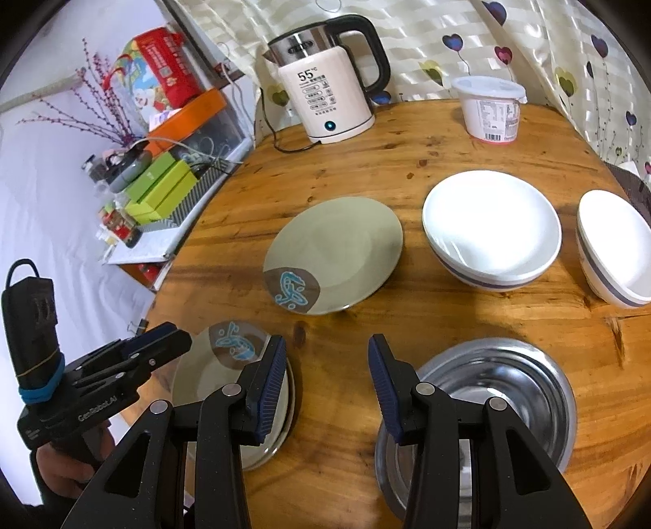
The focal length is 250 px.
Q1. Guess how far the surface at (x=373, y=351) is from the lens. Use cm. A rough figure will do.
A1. 11 cm

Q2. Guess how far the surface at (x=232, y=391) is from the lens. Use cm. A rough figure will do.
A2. 8 cm

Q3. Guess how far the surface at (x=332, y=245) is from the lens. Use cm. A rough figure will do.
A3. 26 cm

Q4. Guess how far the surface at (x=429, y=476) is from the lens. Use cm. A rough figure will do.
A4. 4 cm

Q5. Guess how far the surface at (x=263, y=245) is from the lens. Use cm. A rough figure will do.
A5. 32 cm

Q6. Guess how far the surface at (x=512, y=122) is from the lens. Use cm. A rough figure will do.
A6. 23 cm

